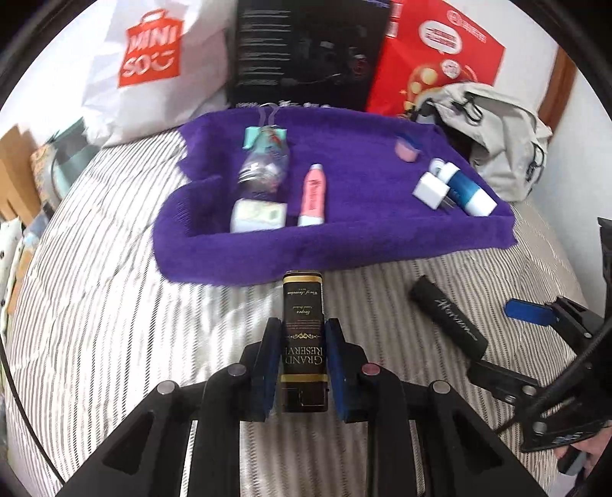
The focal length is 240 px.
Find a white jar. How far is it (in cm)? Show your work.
Position in the image: (258, 216)
Opposite edges: (231, 215), (286, 215)
Apparent span = 286 - 231 = 55 px
Physical span ≈ 3.4 cm
Depth = focal length × physical span / apparent span = 240 × 3.4 / 55 = 14.8 cm
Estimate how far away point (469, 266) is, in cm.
18.2
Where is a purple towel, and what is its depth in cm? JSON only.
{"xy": [344, 245], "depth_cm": 14.0}
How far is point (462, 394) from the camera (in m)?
0.116
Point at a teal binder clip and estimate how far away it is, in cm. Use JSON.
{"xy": [266, 132], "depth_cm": 18.3}
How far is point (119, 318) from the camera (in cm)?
12.1
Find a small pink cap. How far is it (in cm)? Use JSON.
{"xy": [407, 147], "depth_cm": 24.4}
